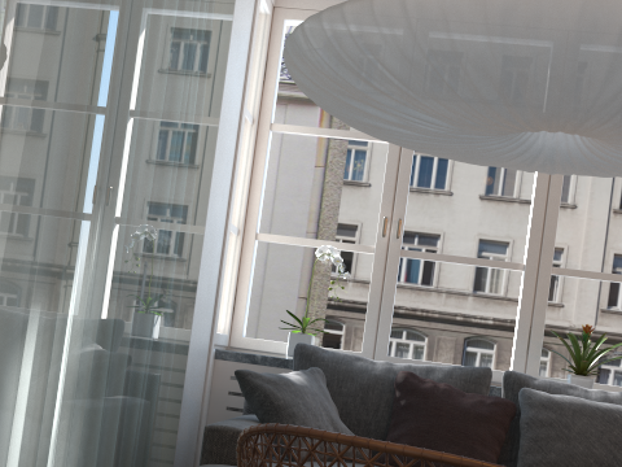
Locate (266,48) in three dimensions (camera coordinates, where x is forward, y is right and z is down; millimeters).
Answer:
(5540, -218, -875)

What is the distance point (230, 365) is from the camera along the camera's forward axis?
511 centimetres

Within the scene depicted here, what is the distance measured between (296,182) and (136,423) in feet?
197

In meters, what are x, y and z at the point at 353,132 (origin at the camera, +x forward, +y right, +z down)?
(5.52, 0.19, -0.47)

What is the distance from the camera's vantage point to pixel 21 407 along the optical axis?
2573 mm

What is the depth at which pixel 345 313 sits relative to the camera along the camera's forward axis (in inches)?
2470

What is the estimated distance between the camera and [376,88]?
2844 millimetres

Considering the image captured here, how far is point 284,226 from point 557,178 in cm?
5820

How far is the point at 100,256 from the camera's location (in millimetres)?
3095

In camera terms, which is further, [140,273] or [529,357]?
[529,357]

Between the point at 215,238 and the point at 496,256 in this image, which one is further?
the point at 496,256

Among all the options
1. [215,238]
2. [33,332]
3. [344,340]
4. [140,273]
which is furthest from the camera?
[344,340]

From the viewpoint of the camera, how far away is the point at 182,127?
393cm

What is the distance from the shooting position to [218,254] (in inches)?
194

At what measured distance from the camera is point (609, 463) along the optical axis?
14.4 feet

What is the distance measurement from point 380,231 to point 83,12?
9.48 ft

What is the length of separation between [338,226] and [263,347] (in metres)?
58.2

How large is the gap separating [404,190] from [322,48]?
268cm

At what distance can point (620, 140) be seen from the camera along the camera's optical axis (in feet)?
9.49

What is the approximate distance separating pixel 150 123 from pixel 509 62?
4.32 ft

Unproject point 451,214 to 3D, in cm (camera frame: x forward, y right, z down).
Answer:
(6156, 735, -94)

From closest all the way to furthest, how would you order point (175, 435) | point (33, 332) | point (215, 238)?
1. point (33, 332)
2. point (175, 435)
3. point (215, 238)

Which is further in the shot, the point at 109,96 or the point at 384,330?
the point at 384,330
